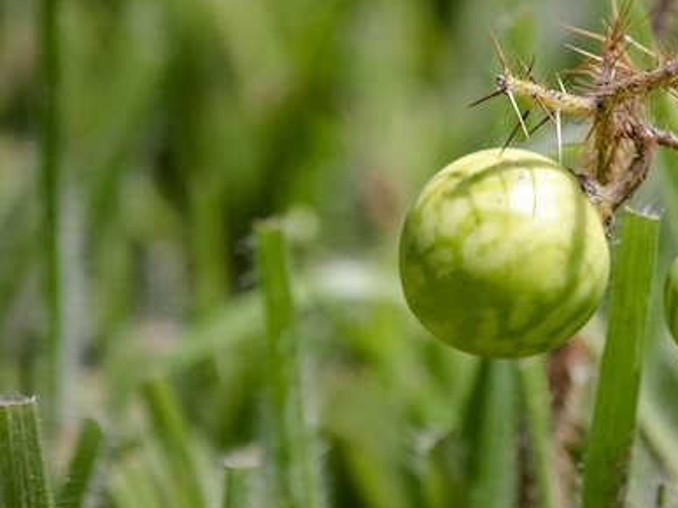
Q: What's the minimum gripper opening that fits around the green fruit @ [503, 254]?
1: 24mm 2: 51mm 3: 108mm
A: 1
